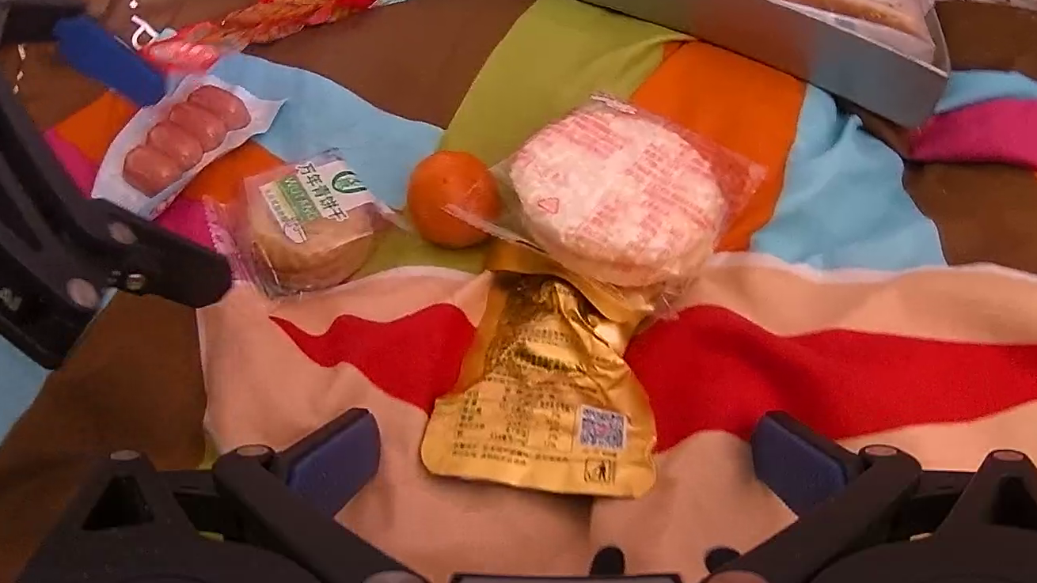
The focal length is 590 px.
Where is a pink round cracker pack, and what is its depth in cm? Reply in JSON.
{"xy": [621, 193], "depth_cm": 19.5}
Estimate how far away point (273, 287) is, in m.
0.188
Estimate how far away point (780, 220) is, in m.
0.211
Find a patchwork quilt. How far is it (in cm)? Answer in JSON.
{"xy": [862, 201], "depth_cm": 22.5}
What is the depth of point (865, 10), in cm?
22.6
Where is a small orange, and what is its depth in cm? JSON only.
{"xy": [452, 198], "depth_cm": 20.6}
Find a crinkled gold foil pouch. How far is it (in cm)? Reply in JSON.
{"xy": [541, 399], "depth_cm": 16.0}
